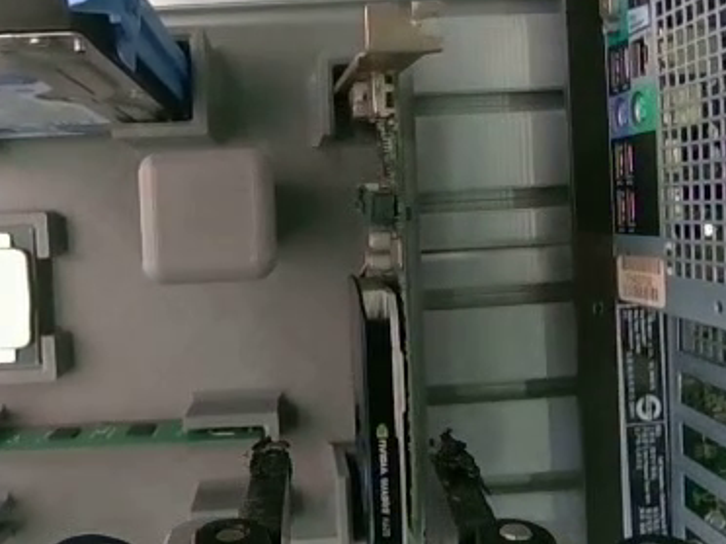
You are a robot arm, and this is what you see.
Of the gpu at pixel (x=383, y=388) and the surface at (x=584, y=342), which is a longer way from the camera?
the surface at (x=584, y=342)
Tell me the distance from the viewpoint to the surface at (x=322, y=233). Give it in metres.
0.309 m
Please tell me the depth of the surface at (x=514, y=158) as seen from the camera. Give it in metres.
0.317 m
What's the range from the camera to the surface at (x=703, y=147)? Give it in metres.
0.236 m
